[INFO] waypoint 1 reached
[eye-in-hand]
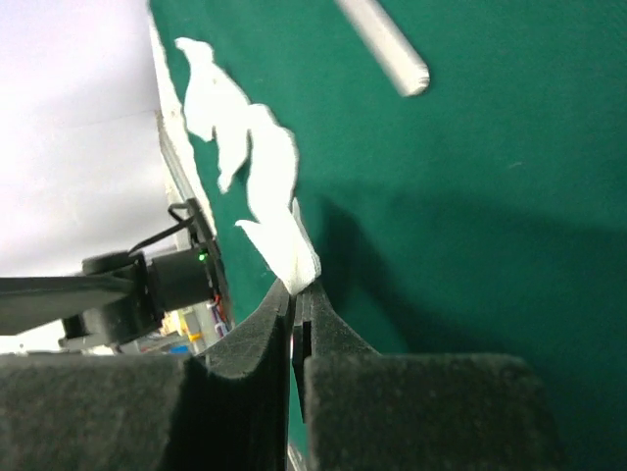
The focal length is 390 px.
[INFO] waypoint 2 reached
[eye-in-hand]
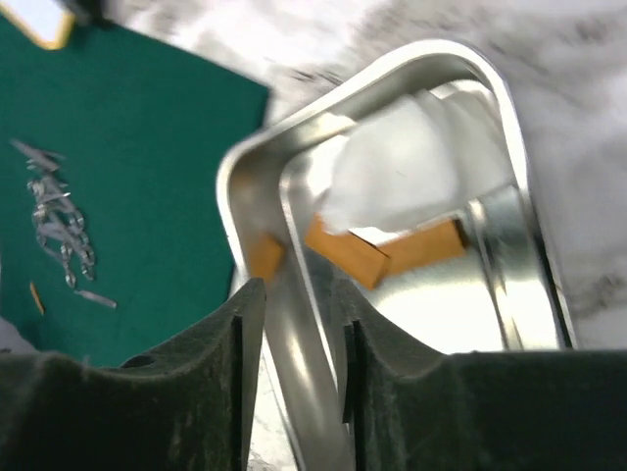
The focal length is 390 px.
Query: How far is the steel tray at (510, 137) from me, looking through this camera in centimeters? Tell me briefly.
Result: Maybe 12.3cm.
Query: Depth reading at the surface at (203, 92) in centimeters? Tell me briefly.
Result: 28.1cm or so.
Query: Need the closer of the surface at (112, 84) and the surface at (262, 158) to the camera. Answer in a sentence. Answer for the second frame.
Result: The surface at (262, 158) is nearer.
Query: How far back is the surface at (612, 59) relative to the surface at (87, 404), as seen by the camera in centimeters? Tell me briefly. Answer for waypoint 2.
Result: Roughly 10.3cm.
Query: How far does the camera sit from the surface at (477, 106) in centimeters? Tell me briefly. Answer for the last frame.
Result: Roughly 16.0cm.
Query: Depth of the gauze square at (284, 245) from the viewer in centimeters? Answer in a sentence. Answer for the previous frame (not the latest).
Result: I'd say 13.9cm.
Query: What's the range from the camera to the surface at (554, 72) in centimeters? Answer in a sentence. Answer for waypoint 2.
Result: The surface at (554, 72) sits about 14.9cm away.
